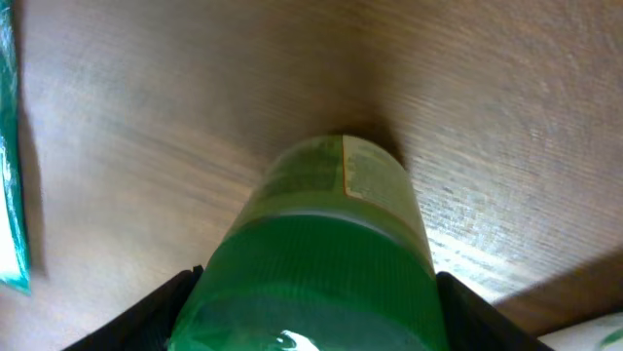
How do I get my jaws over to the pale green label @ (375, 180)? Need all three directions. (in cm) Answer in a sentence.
Expressed in the hand's own frame, the displacement to the pale green label @ (375, 180) is 2.1 cm right, 2.8 cm up and 1.7 cm forward.
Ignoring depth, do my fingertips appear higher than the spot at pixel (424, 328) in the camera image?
Yes.
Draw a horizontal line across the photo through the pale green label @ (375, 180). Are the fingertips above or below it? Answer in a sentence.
In the photo, the fingertips are below the pale green label @ (375, 180).
